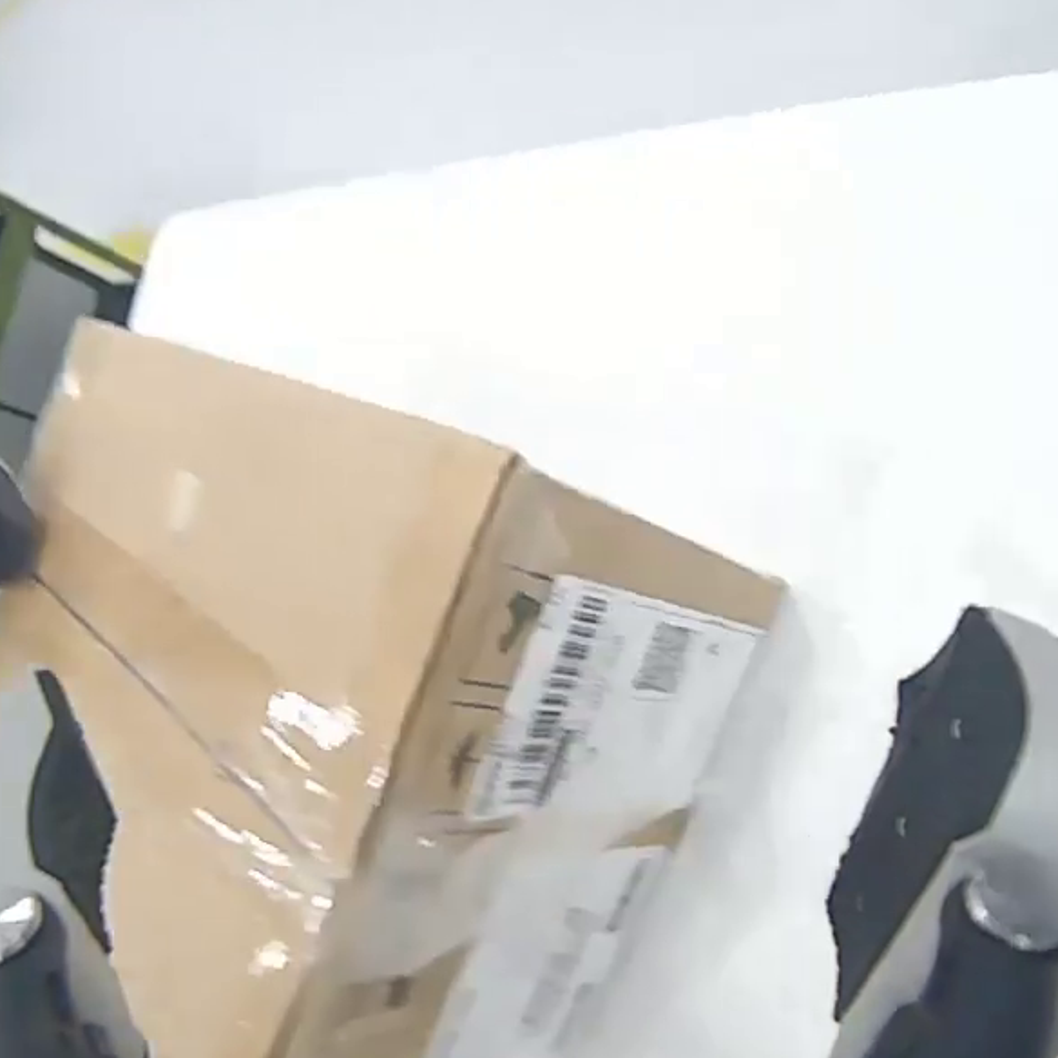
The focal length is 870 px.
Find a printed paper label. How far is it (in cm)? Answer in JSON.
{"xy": [625, 685], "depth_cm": 27.6}
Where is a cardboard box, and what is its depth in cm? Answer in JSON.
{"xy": [399, 705], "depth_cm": 22.1}
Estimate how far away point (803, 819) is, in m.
0.314
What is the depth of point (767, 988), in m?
0.314
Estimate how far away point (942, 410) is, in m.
0.303
